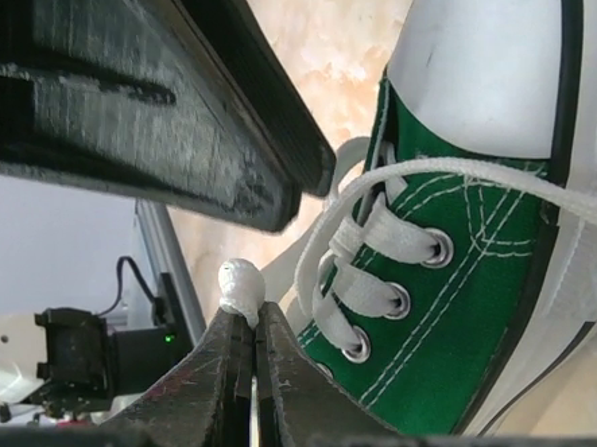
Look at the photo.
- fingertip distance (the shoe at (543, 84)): 3.3in.
